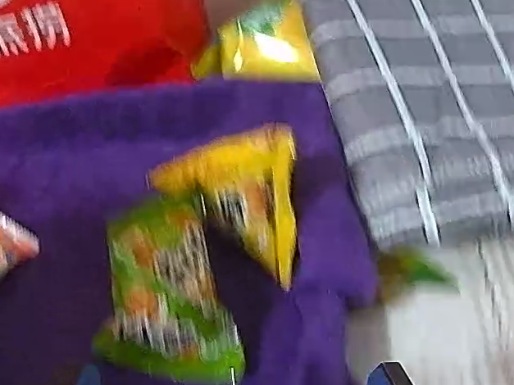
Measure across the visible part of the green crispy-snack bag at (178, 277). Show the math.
Actual size ≈ 7.7 cm
Endpoints: (166, 376), (189, 196)
Apparent size = √((189 - 166)² + (376 - 196)²) = 181 px
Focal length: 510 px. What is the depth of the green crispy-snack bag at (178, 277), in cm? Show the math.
Distance = focal length · actual size / apparent size = 510 · 7.7 / 181 = 21.7 cm
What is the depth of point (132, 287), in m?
0.20
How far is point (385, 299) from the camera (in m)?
0.23
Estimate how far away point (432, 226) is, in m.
0.22
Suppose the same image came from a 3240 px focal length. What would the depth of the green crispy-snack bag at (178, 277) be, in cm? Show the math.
Distance = focal length · actual size / apparent size = 3240 · 7.7 / 181 = 137.8 cm
